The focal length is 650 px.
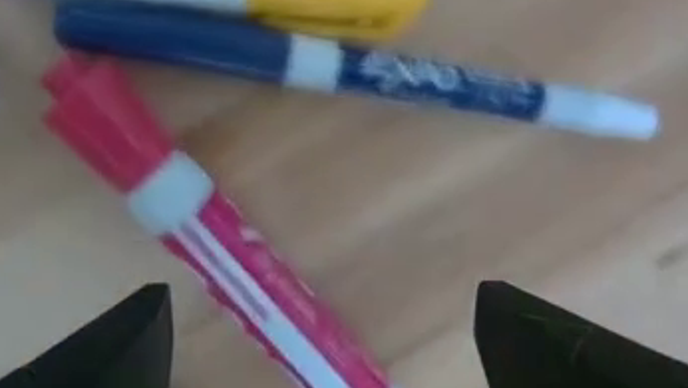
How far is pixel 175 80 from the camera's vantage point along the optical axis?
134 mm

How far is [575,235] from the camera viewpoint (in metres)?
0.173

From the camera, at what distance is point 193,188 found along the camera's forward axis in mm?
127

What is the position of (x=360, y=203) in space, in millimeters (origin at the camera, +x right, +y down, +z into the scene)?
(3, 2, 153)

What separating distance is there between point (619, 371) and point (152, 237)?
9.8 centimetres

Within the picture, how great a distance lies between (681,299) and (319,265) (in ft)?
0.338

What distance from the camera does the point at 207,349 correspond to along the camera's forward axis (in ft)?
0.498

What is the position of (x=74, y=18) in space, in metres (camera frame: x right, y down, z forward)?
(-0.051, -0.033, 0.117)

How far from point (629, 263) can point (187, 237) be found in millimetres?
118

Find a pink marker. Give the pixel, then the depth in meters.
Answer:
[227,259], 0.131 meters

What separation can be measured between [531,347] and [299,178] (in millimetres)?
71

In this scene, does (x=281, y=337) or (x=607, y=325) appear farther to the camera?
(x=607, y=325)

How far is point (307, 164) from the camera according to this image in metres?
0.147

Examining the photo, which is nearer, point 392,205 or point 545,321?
point 545,321

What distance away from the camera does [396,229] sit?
158mm

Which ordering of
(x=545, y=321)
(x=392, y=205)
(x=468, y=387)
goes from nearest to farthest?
(x=545, y=321), (x=392, y=205), (x=468, y=387)

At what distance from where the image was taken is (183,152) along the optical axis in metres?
0.138

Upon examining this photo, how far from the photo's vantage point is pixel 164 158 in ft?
0.410
